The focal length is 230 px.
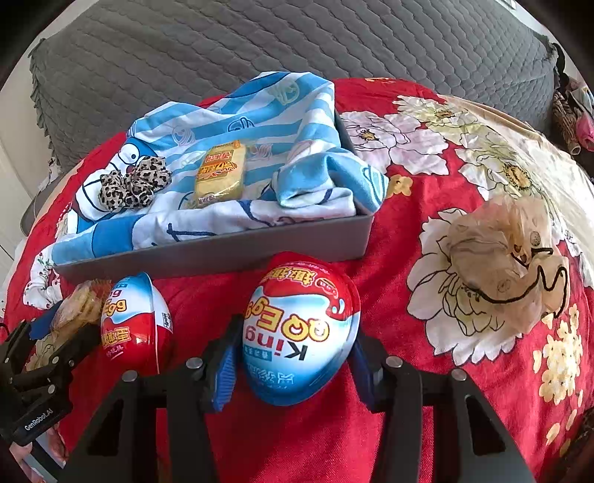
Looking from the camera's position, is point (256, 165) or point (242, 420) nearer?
point (242, 420)

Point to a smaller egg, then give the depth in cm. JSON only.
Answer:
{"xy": [136, 327], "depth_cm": 9.3}

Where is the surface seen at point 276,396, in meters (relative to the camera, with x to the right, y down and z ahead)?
(-0.008, 0.055, 0.080)

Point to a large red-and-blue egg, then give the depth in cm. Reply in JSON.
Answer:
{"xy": [301, 327], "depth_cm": 7.9}

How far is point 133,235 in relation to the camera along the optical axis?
0.388 feet

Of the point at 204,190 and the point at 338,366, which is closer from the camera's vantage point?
the point at 338,366

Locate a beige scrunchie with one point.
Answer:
(501, 253)

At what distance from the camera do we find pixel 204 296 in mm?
134

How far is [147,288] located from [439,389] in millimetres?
151

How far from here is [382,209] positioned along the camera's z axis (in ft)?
0.479

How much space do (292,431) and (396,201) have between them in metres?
0.155

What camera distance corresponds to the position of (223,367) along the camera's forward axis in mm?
73

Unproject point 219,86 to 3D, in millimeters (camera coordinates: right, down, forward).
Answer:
(-182, -413, 404)

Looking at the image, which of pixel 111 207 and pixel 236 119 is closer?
pixel 111 207

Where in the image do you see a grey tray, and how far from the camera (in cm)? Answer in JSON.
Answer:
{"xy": [223, 253], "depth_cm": 12.4}

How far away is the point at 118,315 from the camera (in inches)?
3.59

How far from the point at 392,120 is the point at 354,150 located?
15.0 centimetres

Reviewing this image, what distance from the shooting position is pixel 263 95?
0.219m

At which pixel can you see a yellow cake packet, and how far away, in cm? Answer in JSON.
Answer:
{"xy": [221, 173], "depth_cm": 15.4}

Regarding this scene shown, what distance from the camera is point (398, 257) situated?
12.1 centimetres

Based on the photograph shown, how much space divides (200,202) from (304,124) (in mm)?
100

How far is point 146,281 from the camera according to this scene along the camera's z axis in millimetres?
116
